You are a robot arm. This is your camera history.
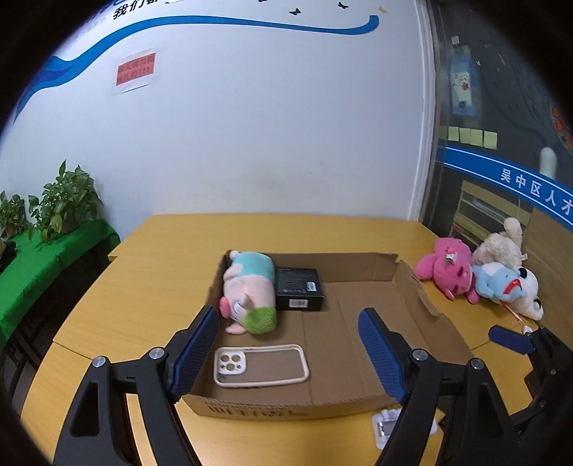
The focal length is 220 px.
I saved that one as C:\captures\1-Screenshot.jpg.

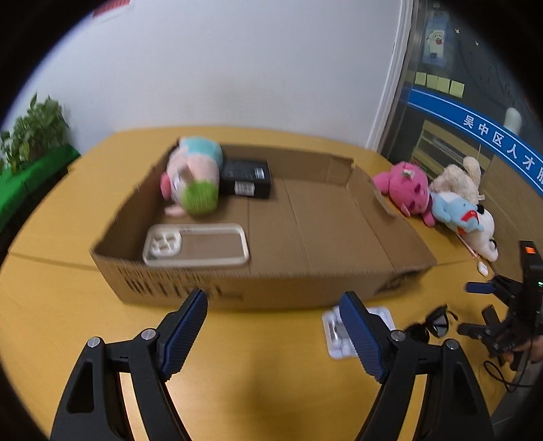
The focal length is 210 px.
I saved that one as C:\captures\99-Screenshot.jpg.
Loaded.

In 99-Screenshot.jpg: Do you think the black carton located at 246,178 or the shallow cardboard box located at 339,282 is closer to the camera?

the shallow cardboard box

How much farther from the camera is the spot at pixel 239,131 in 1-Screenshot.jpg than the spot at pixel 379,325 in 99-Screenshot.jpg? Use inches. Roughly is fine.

29 inches

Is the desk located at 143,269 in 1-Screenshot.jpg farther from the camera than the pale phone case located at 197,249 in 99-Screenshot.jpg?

yes

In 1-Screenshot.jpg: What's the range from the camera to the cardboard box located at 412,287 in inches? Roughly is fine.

18 inches

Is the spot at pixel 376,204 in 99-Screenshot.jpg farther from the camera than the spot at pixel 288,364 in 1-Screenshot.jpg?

yes

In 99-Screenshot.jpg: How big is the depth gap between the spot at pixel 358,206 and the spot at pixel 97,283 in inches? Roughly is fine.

9 inches

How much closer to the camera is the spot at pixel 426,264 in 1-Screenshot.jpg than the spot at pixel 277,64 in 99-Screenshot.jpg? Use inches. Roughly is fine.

5 inches

